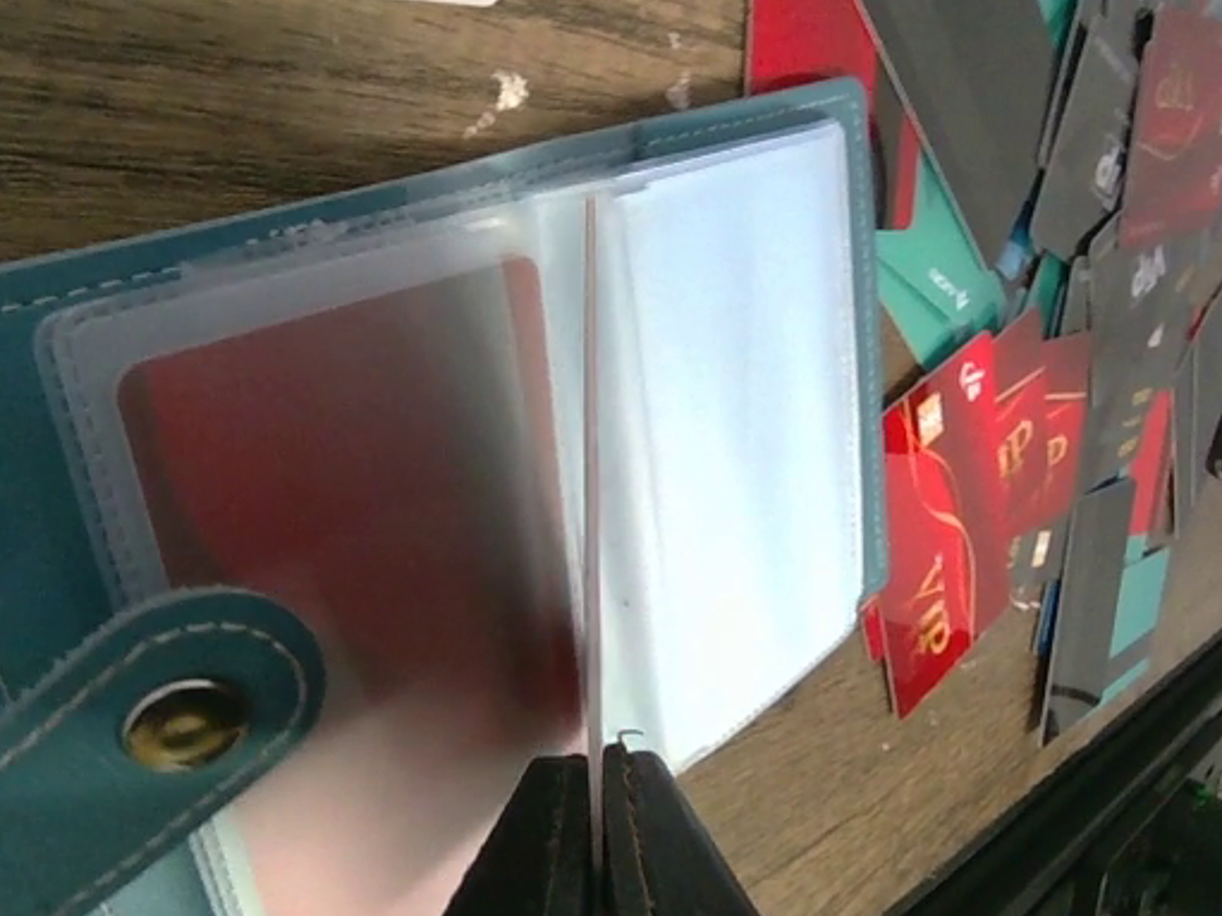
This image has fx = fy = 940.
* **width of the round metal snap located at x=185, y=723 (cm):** 1
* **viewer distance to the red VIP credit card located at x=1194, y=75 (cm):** 27
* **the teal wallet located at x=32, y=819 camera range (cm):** 8
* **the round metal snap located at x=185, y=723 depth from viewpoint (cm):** 9
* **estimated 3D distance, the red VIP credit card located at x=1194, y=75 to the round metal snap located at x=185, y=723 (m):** 0.31
